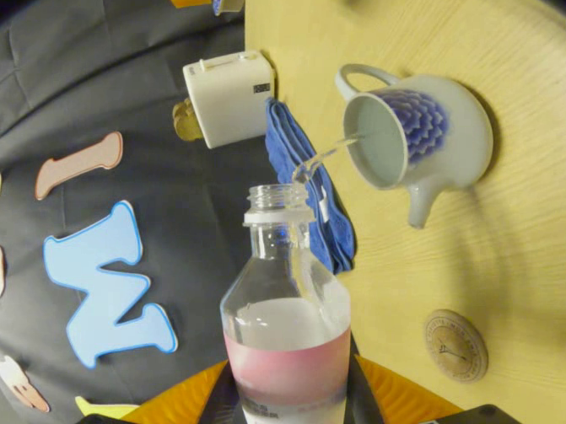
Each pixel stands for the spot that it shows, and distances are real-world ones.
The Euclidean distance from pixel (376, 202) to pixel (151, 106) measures 66.7 cm.
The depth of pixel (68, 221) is 52.2 cm.
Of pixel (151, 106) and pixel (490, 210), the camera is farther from pixel (151, 106).
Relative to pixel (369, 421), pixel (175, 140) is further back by 54.0 cm.
